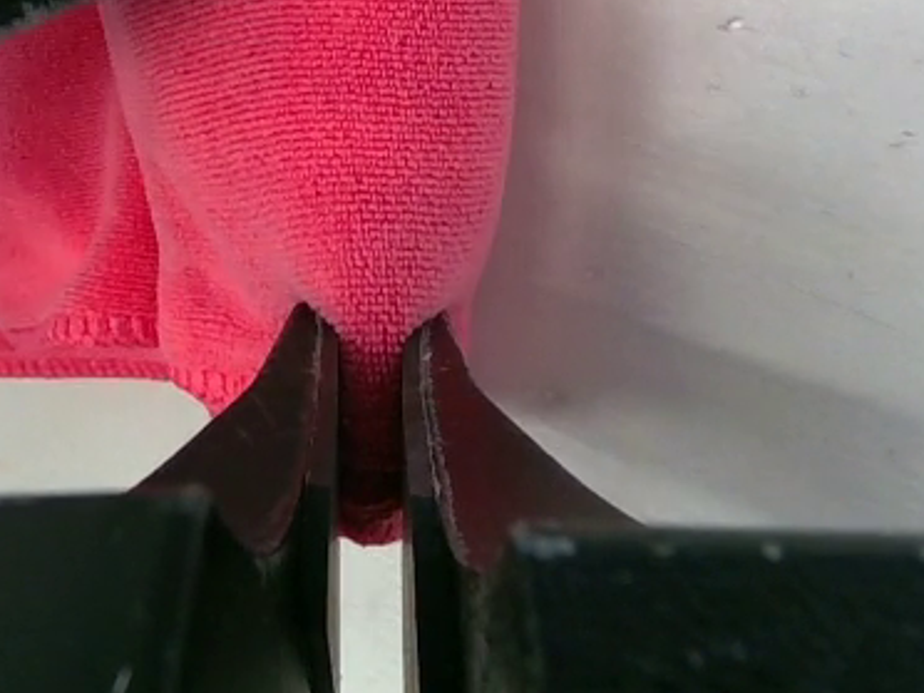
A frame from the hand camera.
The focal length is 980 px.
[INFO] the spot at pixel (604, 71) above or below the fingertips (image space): above
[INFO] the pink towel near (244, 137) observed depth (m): 0.13
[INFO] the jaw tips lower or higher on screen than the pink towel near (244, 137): lower
